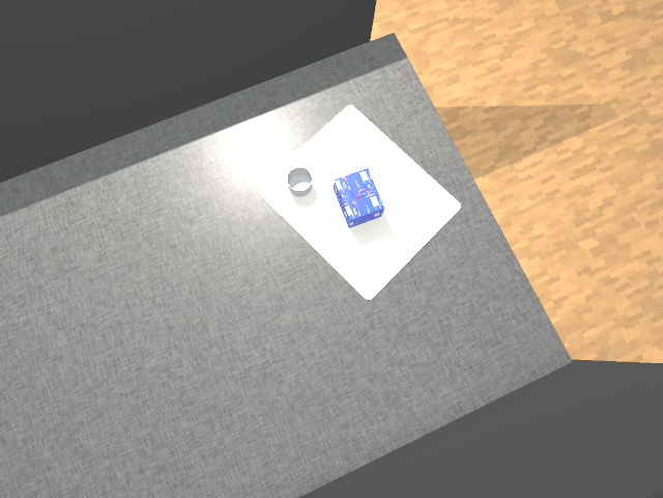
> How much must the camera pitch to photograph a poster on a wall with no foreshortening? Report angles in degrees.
77
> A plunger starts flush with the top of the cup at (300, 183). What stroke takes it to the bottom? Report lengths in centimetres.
4.1
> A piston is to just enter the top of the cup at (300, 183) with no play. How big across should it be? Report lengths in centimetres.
5.7
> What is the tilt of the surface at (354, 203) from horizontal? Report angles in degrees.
0
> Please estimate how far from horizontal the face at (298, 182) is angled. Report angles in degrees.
1
